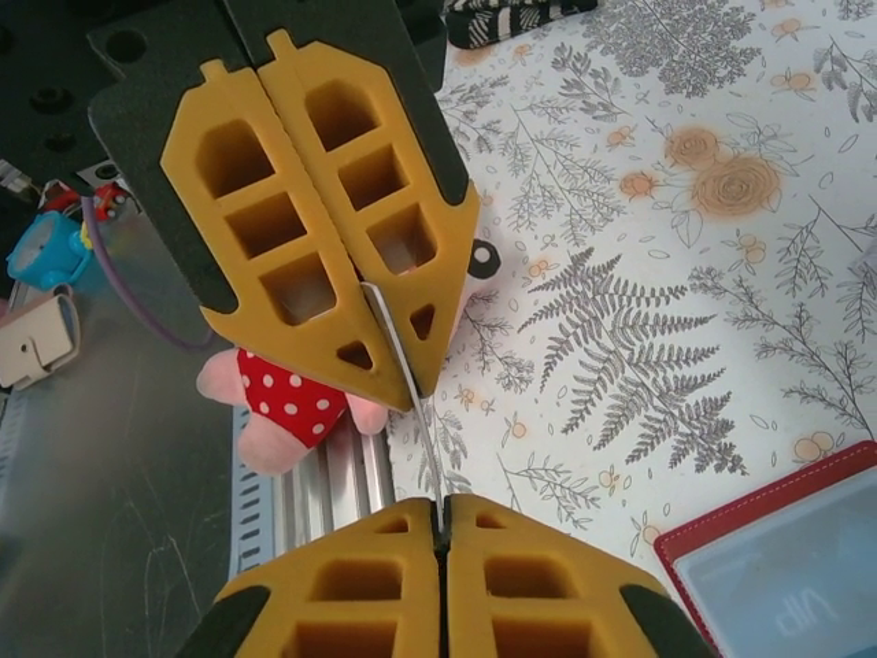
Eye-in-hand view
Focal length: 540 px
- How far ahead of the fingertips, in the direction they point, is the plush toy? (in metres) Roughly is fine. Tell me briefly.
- 0.21 metres more.
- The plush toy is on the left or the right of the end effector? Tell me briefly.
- Left, that's it.
